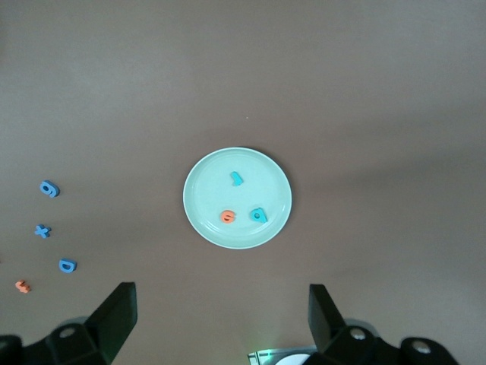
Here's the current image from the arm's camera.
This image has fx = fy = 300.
axial distance tip to the blue plate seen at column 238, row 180 (centimetres) = 38.6
sideways alignment to the blue plate (centimetres) = right by 0.3
